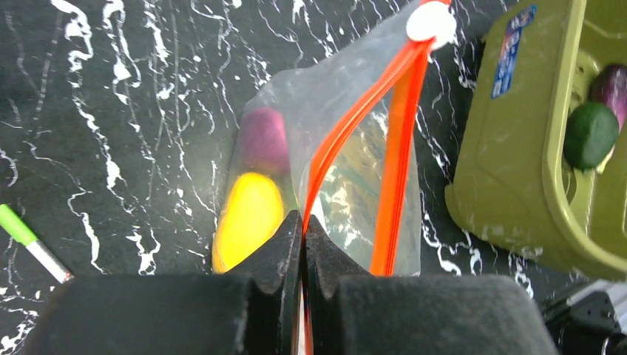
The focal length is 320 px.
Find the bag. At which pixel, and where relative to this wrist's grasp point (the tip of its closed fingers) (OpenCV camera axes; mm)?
(355, 170), offset (60, -31, 243)

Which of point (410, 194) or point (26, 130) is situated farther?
point (410, 194)

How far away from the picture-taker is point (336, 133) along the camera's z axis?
0.13 meters

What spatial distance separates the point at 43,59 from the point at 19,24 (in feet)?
0.13

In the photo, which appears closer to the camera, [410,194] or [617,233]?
[410,194]

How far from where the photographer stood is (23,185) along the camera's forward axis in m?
0.30

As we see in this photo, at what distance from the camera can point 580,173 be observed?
0.47 m

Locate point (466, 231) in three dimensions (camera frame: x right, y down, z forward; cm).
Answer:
(21.6, 6.9, 43.1)

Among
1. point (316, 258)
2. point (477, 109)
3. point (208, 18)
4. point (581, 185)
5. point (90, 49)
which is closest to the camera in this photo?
point (316, 258)

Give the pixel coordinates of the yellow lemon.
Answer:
[248,218]

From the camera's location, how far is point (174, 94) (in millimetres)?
349

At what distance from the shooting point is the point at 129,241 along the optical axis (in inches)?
12.53

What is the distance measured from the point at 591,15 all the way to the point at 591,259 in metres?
0.38

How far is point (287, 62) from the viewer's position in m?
0.39

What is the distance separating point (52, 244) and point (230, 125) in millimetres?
207

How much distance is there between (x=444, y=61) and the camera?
45.8 centimetres

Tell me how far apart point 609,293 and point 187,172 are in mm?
641

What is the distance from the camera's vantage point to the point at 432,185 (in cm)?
42.5

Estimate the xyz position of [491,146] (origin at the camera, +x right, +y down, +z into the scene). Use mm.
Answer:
(204, -38, 353)

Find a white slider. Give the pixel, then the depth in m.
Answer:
[431,22], 0.117 m
